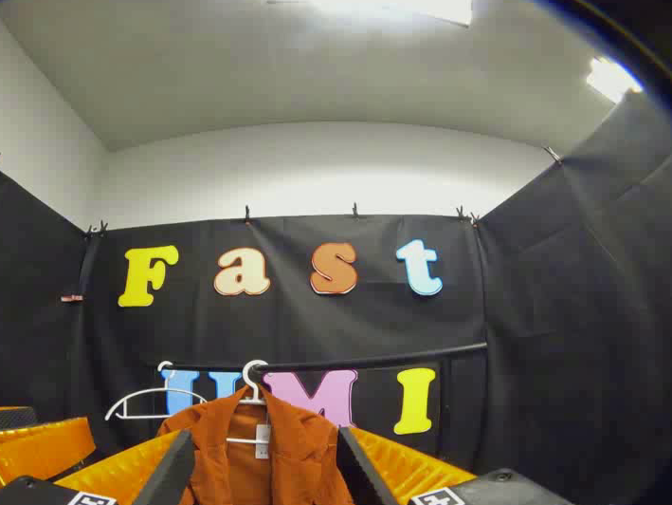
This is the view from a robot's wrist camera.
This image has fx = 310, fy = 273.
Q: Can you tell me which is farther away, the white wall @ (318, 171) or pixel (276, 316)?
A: The white wall @ (318, 171)
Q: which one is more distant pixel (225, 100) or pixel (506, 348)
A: Pixel (225, 100)
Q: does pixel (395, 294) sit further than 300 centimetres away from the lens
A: No
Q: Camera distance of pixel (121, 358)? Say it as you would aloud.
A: Ninety-one centimetres
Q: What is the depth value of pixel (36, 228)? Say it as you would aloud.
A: Eighty-four centimetres
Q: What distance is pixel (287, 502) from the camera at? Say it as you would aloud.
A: Thirty-seven centimetres
